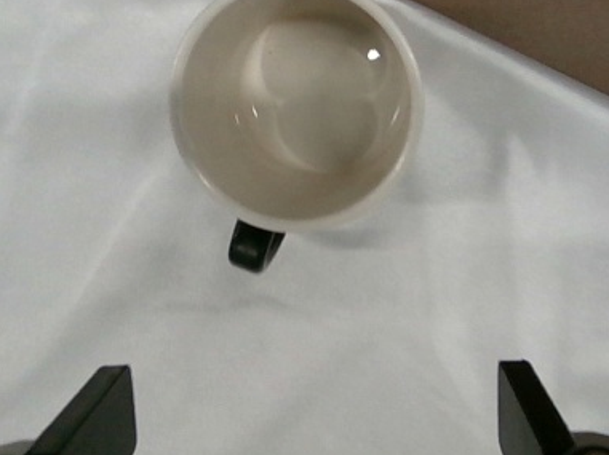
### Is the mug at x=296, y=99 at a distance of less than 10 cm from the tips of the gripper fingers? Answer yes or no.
No

